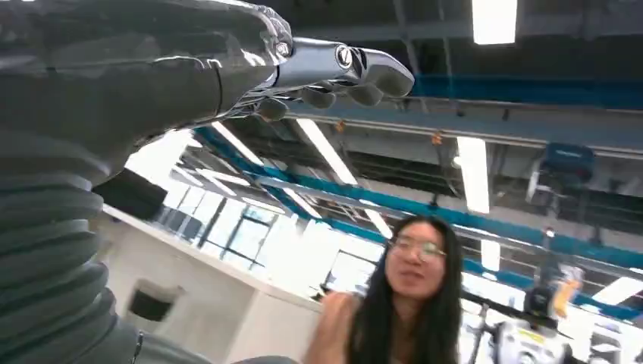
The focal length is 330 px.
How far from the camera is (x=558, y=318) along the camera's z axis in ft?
5.730

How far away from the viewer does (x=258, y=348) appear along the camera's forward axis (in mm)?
518

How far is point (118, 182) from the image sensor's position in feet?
3.120
